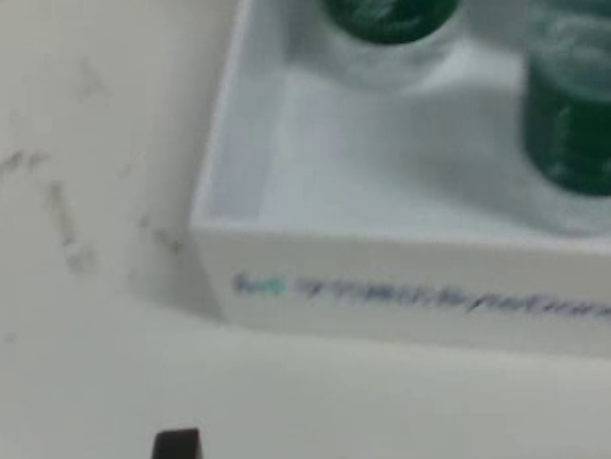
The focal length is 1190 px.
In the real scene, the spot at (145, 36) and the spot at (42, 113) are separated by 0.061 m, point to point.
Comparing how far the spot at (404, 438) and the spot at (145, 36) are from the camera, the nearer is the spot at (404, 438).
The 3D distance between the spot at (299, 341) and the spot at (501, 450) comes to 0.090 m.
The camera is separated from the spot at (299, 341) by 0.477 m.
The camera is separated from the spot at (76, 111) by 0.546 m.
Between the spot at (501, 450) and the spot at (42, 113), the lens is nearest to the spot at (501, 450).
Relative to the camera, the spot at (64, 147) sits at a depth of 0.537 m.
The actual distance between the spot at (404, 438) and the spot at (76, 111) is close to 0.216 m.
